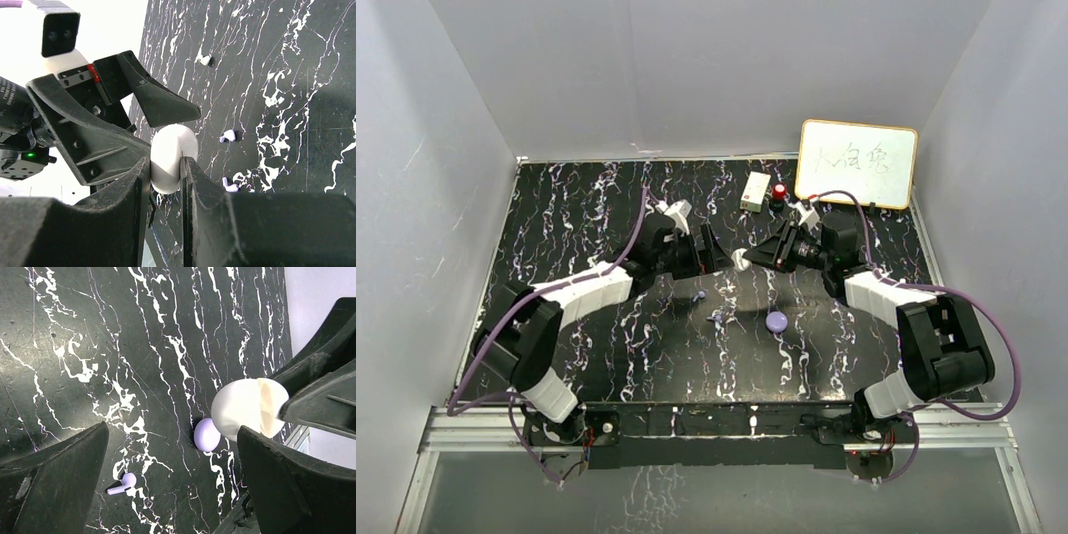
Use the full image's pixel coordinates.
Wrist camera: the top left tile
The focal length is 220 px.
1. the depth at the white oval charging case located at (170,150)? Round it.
14 cm.
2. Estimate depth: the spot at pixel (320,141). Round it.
20 cm.
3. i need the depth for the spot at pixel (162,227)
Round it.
50 cm.
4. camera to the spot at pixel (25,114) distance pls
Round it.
24 cm.
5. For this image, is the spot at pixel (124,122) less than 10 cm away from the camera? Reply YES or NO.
NO.
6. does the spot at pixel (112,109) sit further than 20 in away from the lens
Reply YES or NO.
NO.
